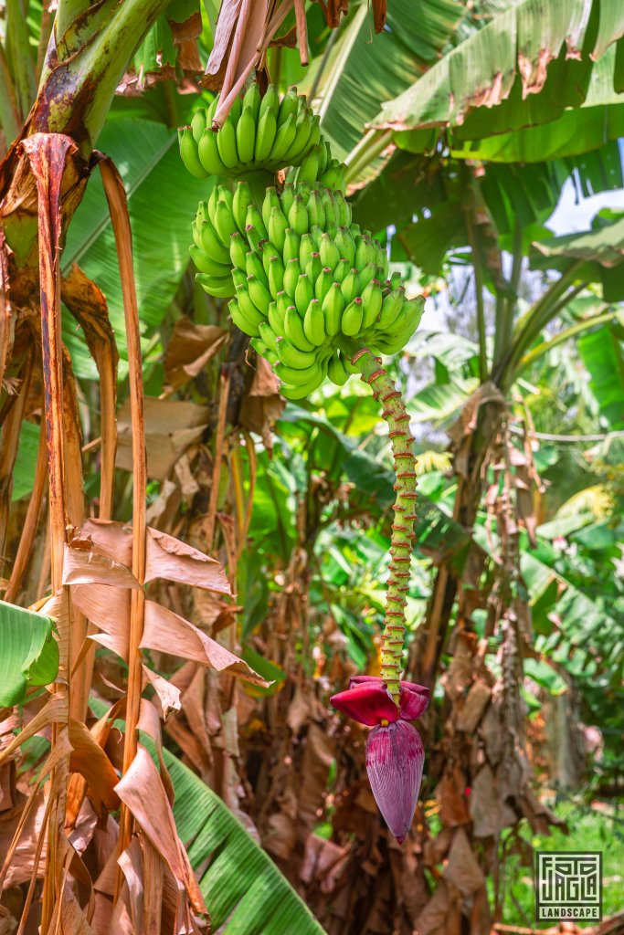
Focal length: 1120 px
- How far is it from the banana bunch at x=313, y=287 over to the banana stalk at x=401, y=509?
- 0.46 m or so.
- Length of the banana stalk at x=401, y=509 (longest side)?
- 0.59 m end to end.
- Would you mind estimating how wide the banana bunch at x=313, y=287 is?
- About 0.41 m, judging by the image.
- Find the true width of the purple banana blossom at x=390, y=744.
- My estimate is 0.09 m.
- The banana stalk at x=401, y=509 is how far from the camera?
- Roughly 1.87 m.
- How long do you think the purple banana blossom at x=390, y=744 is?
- Roughly 0.28 m.
